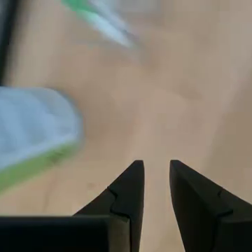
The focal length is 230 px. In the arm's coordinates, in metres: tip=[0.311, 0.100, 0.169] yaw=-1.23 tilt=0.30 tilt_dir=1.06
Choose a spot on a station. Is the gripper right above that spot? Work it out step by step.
Station: pixel (157, 174)
Where the gripper would land: (171, 126)
Gap right in the picture ≈ -0.015 m
Gap up in the picture ≈ -0.064 m
Picture right, in the arm's axes = (cos(yaw), sin(yaw)) = (cos(-1.23), sin(-1.23)) = (0.334, -0.942)
Picture up, in the arm's axes = (-sin(yaw), cos(yaw)) = (0.942, 0.334)
Move = gap right × picture right + gap up × picture up = -0.015 × (0.334, -0.942) + (-0.064) × (0.942, 0.334) = (-0.065, -0.007) m
Goal = tip + move = (0.311, 0.100) + (-0.065, -0.007) = (0.246, 0.093) m
Length of the move = √((-0.065)² + (-0.007)²) = 0.065 m
Lined up (within 0.02 m)? 0.065 ≥ 0.02, so no
